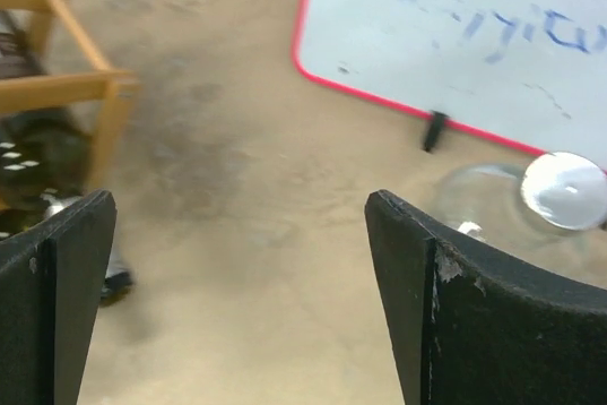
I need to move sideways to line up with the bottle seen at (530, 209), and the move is 11.9cm right.
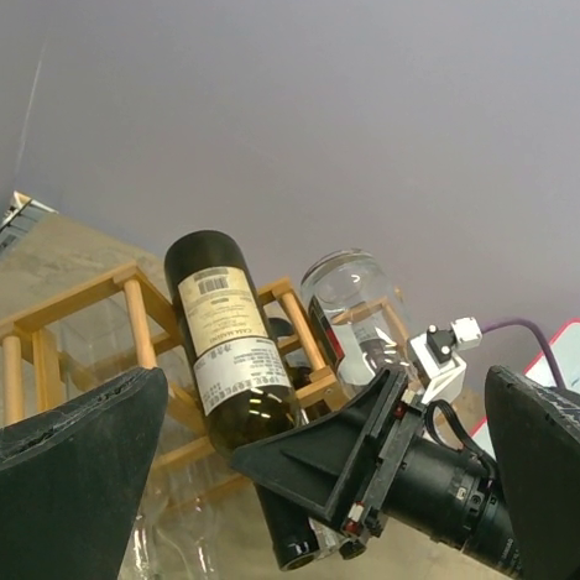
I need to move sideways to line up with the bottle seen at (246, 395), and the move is 6.8cm left.
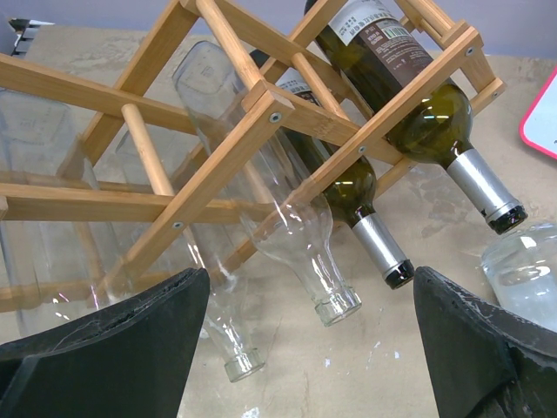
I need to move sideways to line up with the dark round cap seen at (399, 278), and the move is 6.9cm right.
